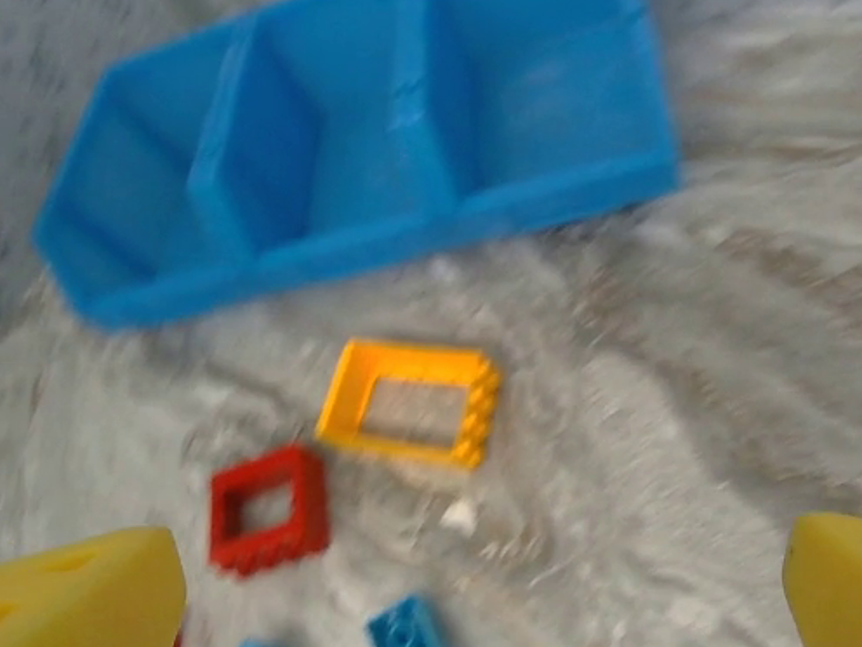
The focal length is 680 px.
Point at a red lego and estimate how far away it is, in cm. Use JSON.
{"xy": [238, 550], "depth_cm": 38.6}
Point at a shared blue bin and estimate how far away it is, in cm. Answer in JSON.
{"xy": [463, 93], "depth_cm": 52.8}
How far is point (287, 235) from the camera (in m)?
0.53
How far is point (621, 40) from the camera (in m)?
0.54
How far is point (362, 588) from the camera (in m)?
0.38
